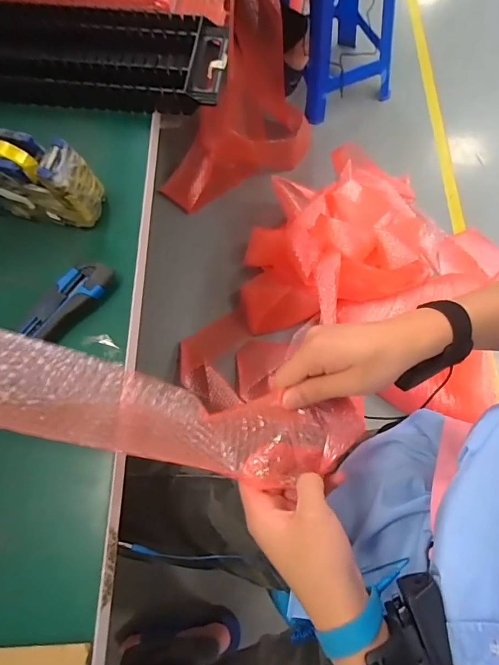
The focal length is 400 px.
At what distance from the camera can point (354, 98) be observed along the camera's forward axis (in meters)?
1.408

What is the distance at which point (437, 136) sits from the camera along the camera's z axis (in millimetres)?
1337

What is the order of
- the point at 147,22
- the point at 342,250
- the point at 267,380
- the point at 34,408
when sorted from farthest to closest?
the point at 267,380
the point at 342,250
the point at 147,22
the point at 34,408

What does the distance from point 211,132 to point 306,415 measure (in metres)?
1.259

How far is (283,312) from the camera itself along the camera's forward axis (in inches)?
45.81

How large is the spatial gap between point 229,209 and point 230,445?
1.031m

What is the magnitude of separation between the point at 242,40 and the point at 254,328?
0.805 metres

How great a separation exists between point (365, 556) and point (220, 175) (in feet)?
4.263

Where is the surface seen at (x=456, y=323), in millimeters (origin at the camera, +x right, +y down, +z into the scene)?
(201, -7, 355)

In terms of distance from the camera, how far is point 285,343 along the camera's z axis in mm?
1159

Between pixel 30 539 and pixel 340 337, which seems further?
pixel 30 539

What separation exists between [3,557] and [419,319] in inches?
16.70

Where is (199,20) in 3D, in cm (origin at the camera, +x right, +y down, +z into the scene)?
(-5.2, -39.4, 55.3)

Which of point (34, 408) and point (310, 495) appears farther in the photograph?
point (34, 408)

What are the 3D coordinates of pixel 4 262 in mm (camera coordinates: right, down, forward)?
(-269, -76, 519)

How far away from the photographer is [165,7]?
0.595 metres

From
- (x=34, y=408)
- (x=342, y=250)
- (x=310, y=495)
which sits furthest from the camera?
(x=342, y=250)

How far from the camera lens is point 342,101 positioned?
140.2cm

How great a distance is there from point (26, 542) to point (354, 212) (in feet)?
3.634

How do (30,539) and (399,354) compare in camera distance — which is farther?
(30,539)

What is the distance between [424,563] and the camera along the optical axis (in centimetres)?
35.5

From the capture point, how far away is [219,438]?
1.288ft

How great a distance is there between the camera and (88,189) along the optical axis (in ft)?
1.506
